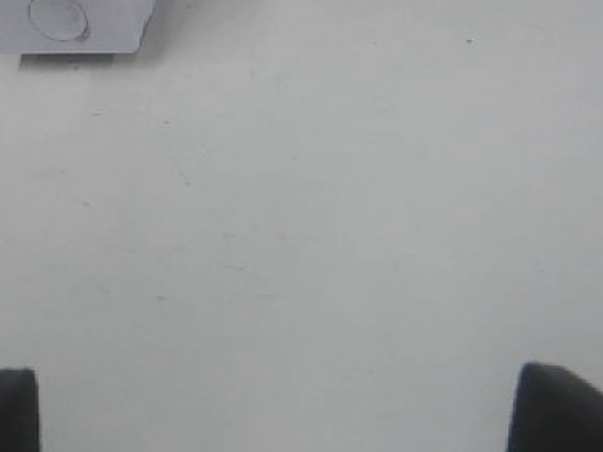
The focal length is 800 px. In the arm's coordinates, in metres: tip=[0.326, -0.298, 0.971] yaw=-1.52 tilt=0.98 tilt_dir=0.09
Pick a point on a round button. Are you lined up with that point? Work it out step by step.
Round button: at (58, 18)
Spot straight below the gripper: below the picture
Gap right in the picture: about -0.139 m
Gap up in the picture: about 0.346 m
Picture right, in the arm's axes = (cos(yaw), sin(yaw)) = (cos(-1.52), sin(-1.52)) = (0.051, -0.999)
Picture up, in the arm's axes = (-sin(yaw), cos(yaw)) = (0.999, 0.051)
Move = gap right * picture right + gap up * picture up = -0.139 * (0.051, -0.999) + 0.346 * (0.999, 0.051) = (0.339, 0.157) m
Target = tip + move = (0.326, -0.298) + (0.339, 0.157) = (0.665, -0.141) m
Distance to move = sqrt(0.339^2 + 0.157^2) = 0.374 m
Lined up (within 0.02 m)? 0.374 >= 0.02, so no
